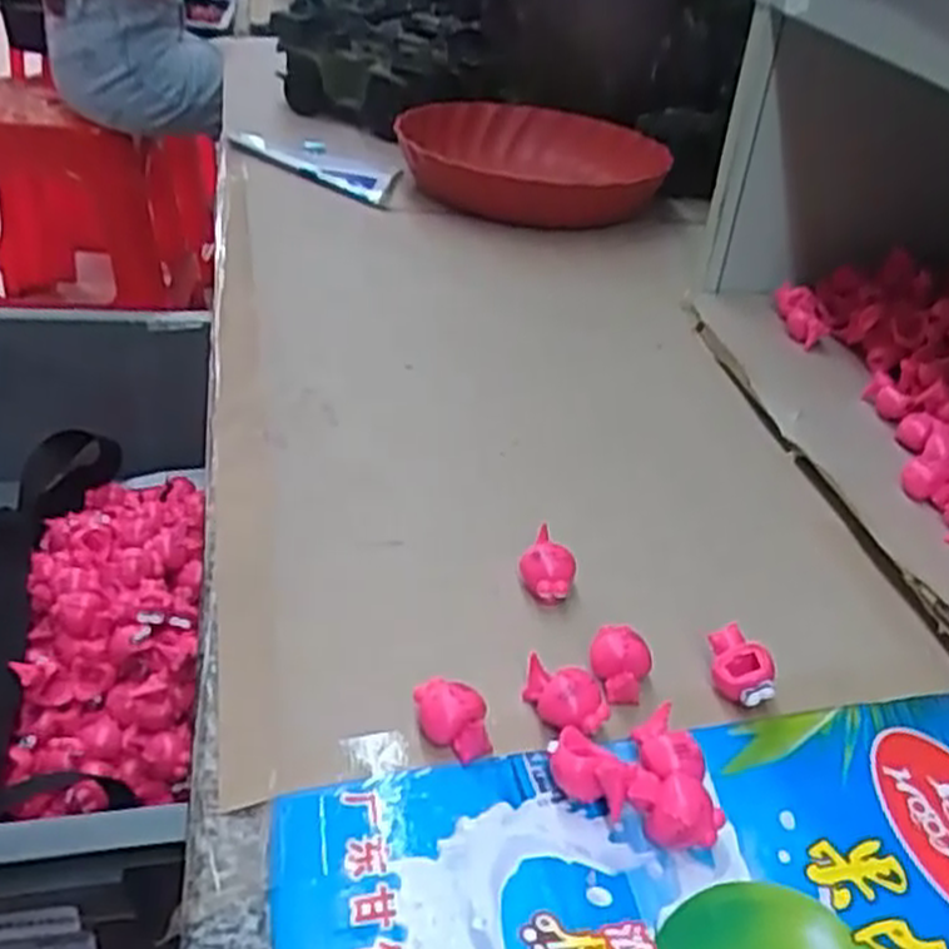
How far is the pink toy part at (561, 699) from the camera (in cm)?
38.7
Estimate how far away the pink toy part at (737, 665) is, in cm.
41.3
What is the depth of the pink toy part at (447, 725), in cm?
37.4
